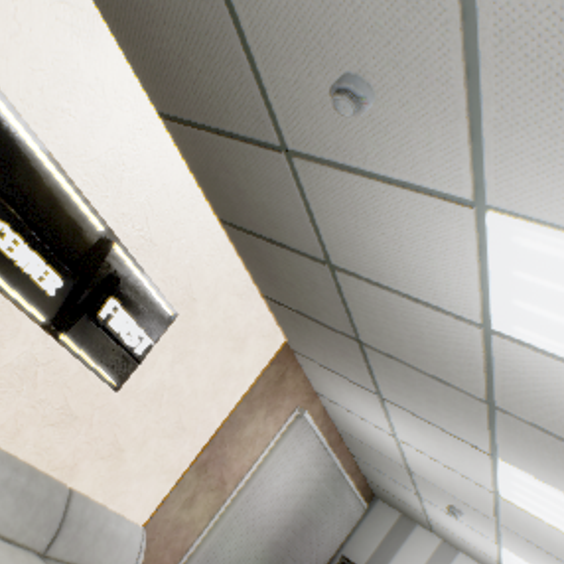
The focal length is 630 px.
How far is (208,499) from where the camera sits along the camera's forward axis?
6.16 metres

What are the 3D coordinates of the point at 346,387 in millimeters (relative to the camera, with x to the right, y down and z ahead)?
(559, 1030, 6145)

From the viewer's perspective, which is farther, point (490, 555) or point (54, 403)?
point (490, 555)

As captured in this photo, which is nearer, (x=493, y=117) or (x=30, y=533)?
(x=493, y=117)

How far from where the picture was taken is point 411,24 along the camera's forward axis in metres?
2.30

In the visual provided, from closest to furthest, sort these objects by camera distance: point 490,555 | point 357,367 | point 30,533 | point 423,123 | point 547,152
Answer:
point 547,152, point 423,123, point 30,533, point 357,367, point 490,555

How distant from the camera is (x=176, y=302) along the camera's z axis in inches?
184

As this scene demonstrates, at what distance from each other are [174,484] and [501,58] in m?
4.50

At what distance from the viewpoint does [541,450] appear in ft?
14.9

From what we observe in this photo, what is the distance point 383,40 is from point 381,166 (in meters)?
0.68

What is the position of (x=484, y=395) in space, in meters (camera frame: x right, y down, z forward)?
(1.24, 0.76, 4.36)

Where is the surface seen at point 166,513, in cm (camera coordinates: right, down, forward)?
(-108, 218, 560)

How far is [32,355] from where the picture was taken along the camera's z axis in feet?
12.3

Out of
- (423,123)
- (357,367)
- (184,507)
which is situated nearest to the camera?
(423,123)

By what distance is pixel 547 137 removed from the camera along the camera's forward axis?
7.76 feet

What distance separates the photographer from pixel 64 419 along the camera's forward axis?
4150mm

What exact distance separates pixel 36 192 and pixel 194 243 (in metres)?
1.46

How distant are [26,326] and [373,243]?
6.74 feet

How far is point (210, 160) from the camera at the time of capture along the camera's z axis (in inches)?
156

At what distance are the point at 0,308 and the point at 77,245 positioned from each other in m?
0.60

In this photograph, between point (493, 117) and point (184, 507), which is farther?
point (184, 507)

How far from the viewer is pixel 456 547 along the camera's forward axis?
9312 millimetres

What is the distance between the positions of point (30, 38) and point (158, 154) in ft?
3.66
